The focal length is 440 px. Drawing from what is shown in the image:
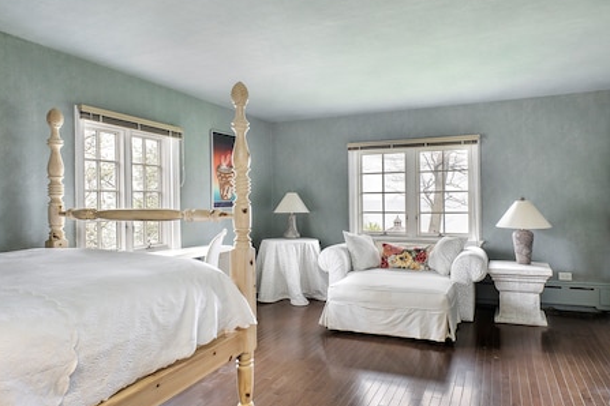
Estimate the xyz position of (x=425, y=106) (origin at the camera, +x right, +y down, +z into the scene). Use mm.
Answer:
(1438, -1146, 5127)

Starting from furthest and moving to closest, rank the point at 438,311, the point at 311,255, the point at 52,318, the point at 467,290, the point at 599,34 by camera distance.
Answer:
the point at 311,255, the point at 467,290, the point at 438,311, the point at 599,34, the point at 52,318

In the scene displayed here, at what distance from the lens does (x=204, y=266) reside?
2.27 metres

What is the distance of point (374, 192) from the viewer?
5.48 m

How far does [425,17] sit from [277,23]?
905mm

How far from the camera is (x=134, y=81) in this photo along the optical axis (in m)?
3.96

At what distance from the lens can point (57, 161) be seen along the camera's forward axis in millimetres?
3092

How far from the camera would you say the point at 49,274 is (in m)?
1.90

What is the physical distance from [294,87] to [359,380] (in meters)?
2.72

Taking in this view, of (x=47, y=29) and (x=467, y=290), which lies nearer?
(x=47, y=29)

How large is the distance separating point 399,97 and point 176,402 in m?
3.56

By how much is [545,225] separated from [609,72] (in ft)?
4.82

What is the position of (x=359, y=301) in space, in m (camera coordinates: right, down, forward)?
(0.49, 0.88, 3.86)

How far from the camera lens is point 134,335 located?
66.4 inches

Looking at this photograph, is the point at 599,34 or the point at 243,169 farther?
the point at 599,34

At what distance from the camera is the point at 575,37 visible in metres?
2.93

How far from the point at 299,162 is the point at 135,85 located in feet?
8.08

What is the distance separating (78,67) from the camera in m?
3.46

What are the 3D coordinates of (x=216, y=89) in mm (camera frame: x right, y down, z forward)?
(-863, -1118, 4328)

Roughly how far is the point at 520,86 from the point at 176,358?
3984 mm

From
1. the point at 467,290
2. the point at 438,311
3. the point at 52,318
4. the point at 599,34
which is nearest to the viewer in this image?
the point at 52,318

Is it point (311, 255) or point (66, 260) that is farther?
point (311, 255)

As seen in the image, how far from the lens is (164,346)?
6.03ft
